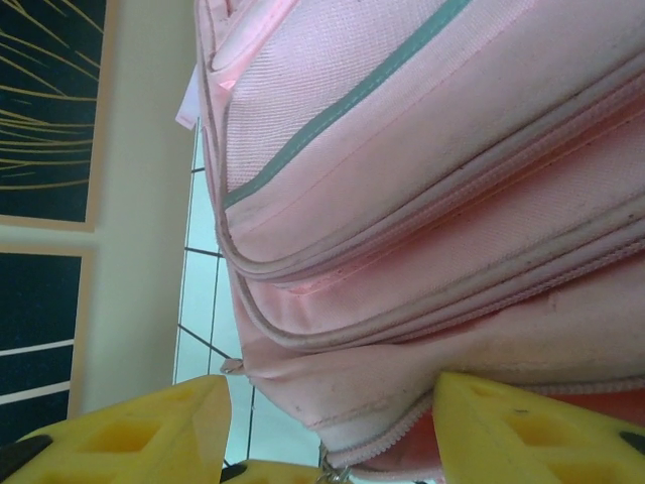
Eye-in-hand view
Operator: Which lies at a shorter distance from the camera: pixel <105, 188> or pixel <410, 282>?
Robot: pixel <410, 282>
Operator: Pixel <351, 412> and pixel <141, 17>: which one is nearer to the camera?
Robot: pixel <351, 412>
Operator: Pixel <351, 412> and pixel <105, 188>: distance (centimetres)? Just the number.
Robot: 49.9
Operator: Estimate depth: pixel <119, 363>. Give it in centimetres. Just the number.
Robot: 51.5
Operator: which is deeper pixel <586, 443> or pixel <307, 403>
Robot: pixel <307, 403>
